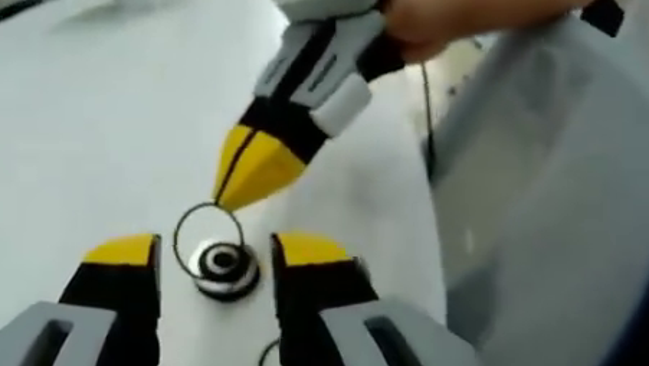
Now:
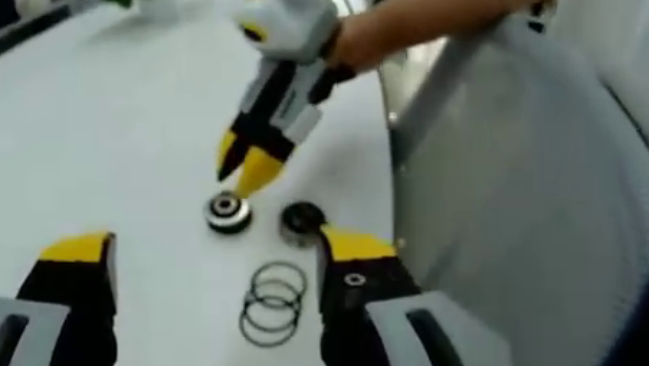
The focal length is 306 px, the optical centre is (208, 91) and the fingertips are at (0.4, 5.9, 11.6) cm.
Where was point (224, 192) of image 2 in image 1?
[222, 242]
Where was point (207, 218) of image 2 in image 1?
[199, 282]
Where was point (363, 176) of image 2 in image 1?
[400, 204]
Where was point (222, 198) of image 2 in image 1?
[218, 249]
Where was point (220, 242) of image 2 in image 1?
[218, 312]
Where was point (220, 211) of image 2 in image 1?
[217, 270]
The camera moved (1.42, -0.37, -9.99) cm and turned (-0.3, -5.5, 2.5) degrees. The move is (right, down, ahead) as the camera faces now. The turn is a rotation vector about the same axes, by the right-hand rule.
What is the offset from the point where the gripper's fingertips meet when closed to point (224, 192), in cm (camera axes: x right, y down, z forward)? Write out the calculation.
Same point in image 1: (222, 242)
Lens distortion: too large to triangulate
Estimated depth ≈ 28.0 cm
Right of the camera ≈ 1.6 cm
Down from the camera ≈ 9.6 cm
From the fingertips = (right, down, depth) - fingertips = (1.6, 9.6, 28.0) - (0.4, 5.9, 11.6) = (1.2, 3.7, 16.4) cm
Between the fingers? no
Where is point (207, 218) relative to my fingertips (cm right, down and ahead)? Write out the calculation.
Same point in image 1: (199, 282)
Lens distortion: too large to triangulate
Estimated depth ≈ 26.1 cm
Right of the camera ≈ 0.0 cm
Down from the camera ≈ 11.5 cm
From the fingertips = (right, down, depth) - fingertips = (0.0, 11.5, 26.1) - (0.4, 5.9, 11.6) = (-0.4, 5.6, 14.5) cm
Between the fingers? no
